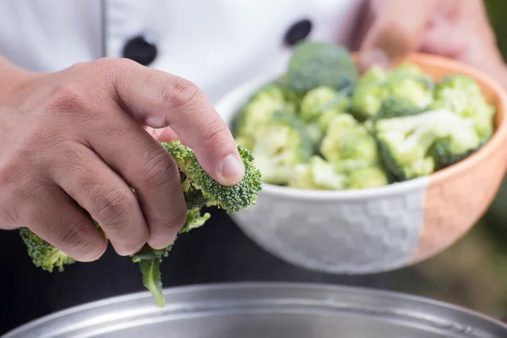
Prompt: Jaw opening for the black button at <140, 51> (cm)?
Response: 2.2 centimetres

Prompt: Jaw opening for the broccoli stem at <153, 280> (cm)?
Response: 1.0 centimetres

